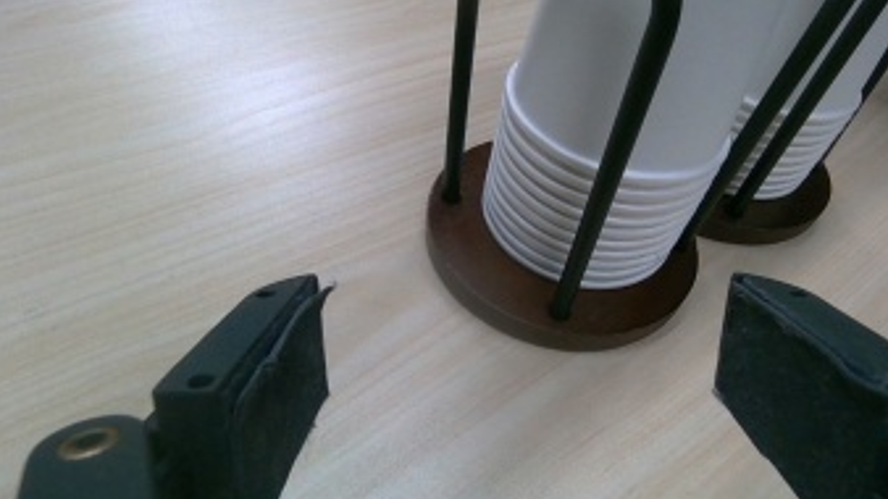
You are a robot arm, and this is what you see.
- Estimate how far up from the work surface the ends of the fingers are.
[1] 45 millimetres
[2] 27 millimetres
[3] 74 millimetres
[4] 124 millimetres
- 3
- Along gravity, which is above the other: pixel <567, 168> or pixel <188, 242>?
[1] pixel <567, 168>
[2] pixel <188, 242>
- 1
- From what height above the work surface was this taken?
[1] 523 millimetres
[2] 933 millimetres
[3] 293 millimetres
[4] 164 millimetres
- 4
